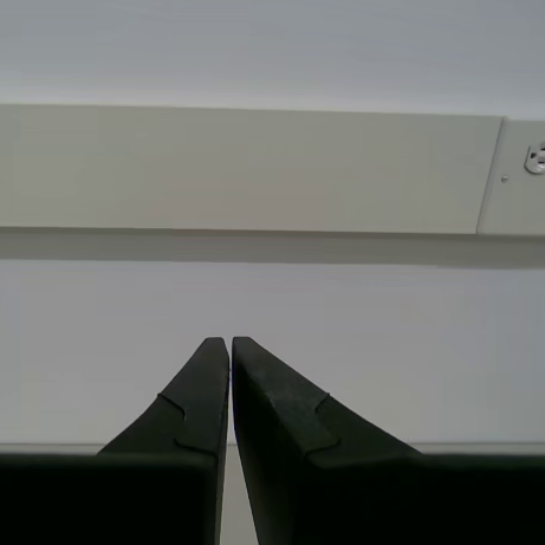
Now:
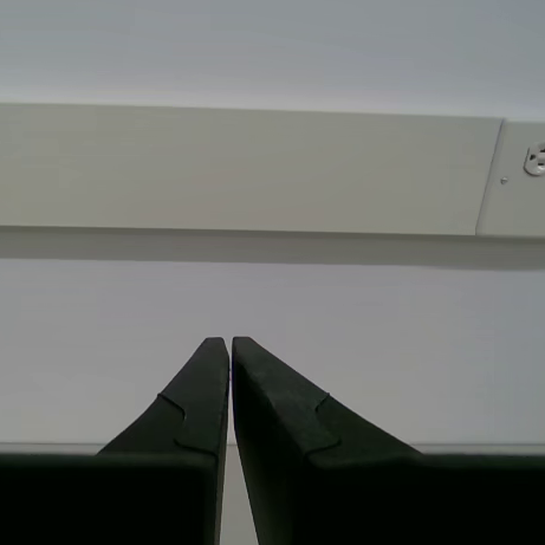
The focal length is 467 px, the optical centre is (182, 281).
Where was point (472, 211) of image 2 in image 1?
[473, 209]
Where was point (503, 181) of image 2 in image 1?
[503, 179]
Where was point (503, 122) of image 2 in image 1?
[503, 120]
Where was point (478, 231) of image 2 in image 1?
[479, 230]
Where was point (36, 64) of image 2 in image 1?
[35, 65]
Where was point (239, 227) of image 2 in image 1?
[239, 227]
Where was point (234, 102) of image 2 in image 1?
[234, 102]
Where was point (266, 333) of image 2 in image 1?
[267, 333]
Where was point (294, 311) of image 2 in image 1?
[295, 311]
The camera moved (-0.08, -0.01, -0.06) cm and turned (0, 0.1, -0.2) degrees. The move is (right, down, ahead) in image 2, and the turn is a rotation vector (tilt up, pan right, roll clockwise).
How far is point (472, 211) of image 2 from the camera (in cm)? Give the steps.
In image 1: (473, 209)
Lens distortion: small
Without the rotation = (473, 209) rotated by (0, -0.1, 0.2) degrees = (472, 210)
Disparity in y = 210 - 211 = -1 px, too small to triangulate
Depth by eye ≈ 52.1 cm
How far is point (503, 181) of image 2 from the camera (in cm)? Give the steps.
In image 1: (503, 179)
Lens distortion: small
Without the rotation = (503, 179) rotated by (0, -0.1, 0.2) degrees = (502, 180)
Disparity in x = 502 - 503 = -1 px, too small to triangulate
Depth by eye ≈ 51.0 cm
